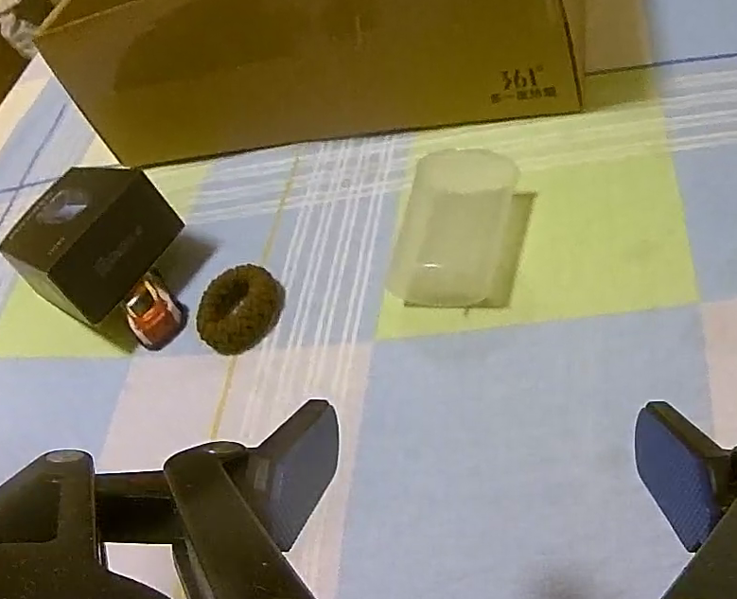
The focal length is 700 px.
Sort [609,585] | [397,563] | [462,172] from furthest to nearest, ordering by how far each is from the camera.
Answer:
[462,172] → [397,563] → [609,585]

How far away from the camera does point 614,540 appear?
23.4cm

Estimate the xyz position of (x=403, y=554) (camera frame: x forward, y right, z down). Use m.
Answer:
(0.261, 0.011, 0.098)

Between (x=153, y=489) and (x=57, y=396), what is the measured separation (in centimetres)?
32.9

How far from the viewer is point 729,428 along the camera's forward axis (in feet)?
0.785

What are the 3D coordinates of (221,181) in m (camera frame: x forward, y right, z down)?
(0.443, -0.095, -0.074)

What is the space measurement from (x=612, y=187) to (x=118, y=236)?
25.5 cm

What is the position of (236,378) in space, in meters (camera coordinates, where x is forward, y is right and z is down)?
(0.341, -0.064, 0.039)

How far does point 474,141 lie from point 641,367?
0.171 meters

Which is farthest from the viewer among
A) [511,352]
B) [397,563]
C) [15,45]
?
[15,45]

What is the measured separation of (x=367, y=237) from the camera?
0.368 m

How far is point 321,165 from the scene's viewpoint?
418 mm

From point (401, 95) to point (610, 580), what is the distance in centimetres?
27.3

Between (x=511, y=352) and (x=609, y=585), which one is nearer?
(x=609, y=585)

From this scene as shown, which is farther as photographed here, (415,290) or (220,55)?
(220,55)

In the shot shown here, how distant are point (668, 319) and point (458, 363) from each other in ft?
0.299

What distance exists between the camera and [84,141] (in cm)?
54.7

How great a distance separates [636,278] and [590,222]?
0.133 feet

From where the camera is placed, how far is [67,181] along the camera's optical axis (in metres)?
0.427

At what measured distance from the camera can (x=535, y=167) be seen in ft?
1.163

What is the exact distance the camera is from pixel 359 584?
260 mm

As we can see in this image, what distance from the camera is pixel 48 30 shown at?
0.398 m

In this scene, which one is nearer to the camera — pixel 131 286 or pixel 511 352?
pixel 511 352
